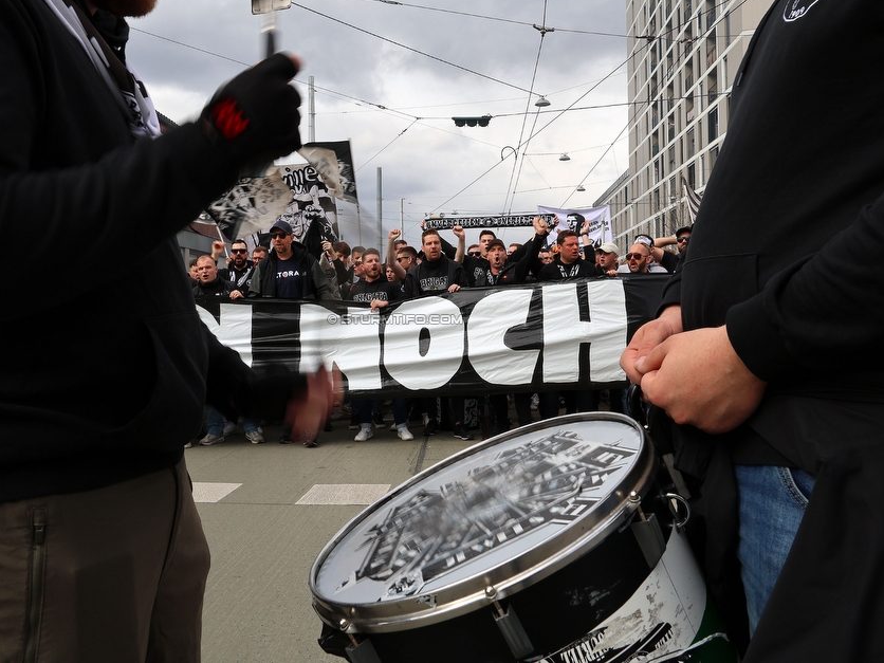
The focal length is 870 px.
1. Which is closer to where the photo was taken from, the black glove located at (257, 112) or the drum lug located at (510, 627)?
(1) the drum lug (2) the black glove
2
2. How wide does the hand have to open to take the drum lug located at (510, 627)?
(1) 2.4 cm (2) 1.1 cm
1
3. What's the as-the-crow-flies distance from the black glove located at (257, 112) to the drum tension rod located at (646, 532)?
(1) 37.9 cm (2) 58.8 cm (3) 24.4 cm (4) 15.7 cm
2
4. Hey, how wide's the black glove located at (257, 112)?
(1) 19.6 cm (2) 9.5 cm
2
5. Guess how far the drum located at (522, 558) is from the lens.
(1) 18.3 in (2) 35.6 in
2
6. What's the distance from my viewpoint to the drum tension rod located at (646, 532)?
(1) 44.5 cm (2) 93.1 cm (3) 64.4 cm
2
